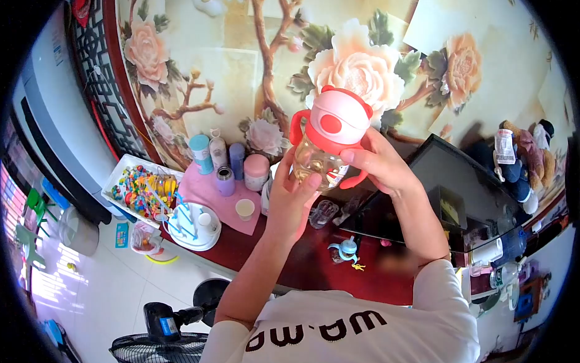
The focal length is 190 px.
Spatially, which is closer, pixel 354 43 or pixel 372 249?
pixel 354 43

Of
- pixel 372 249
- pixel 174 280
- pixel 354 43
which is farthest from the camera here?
pixel 174 280

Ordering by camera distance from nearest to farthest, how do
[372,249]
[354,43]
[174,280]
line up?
[354,43] < [372,249] < [174,280]

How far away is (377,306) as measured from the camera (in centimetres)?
21.9

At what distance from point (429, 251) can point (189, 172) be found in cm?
91.0

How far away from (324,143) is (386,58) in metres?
0.37

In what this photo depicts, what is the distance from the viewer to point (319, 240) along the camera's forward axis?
785 millimetres

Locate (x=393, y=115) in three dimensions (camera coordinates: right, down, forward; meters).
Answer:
(0.315, -0.199, 0.494)

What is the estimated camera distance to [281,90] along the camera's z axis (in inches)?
20.55

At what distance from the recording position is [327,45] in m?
0.38

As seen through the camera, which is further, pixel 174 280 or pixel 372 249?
pixel 174 280

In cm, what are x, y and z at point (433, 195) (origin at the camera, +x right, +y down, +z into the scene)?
(83.0, 8.4, 87.4)

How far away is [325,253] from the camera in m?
0.74

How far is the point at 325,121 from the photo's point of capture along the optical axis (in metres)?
0.18

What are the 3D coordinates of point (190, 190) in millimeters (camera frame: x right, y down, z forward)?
(-445, 42, 768)

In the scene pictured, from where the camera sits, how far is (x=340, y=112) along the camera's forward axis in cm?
17.1

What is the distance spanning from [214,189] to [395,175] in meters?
0.76

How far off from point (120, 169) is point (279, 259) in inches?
56.66

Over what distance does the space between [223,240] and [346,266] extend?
0.52 meters

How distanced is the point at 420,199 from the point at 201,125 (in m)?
0.79

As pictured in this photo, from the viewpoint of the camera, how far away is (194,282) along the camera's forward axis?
1.04 meters

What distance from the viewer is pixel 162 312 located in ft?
1.21
